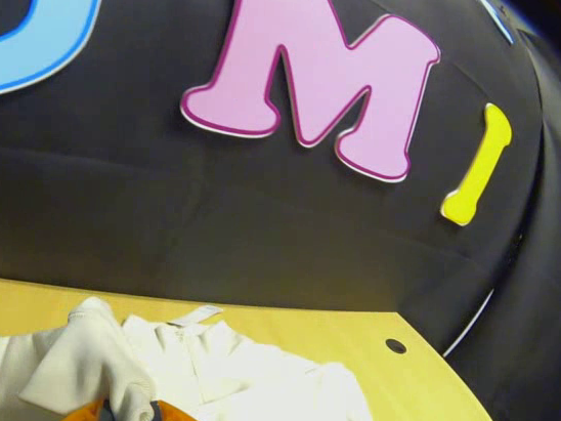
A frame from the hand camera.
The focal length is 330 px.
| line length the surface at 42,376 to the surface at 267,317 | 47.7 centimetres. |
| depth to the surface at 42,376 | 10.8 centimetres. |
| less depth (the surface at 269,155 vs the surface at 354,225) | The surface at 269,155. |
| measured depth of the surface at 328,179 | 46.7 centimetres. |
| more distant of the surface at 129,29 / the surface at 267,317 | The surface at 267,317. |
| camera-to-surface at 163,229 distance | 41.4 centimetres. |
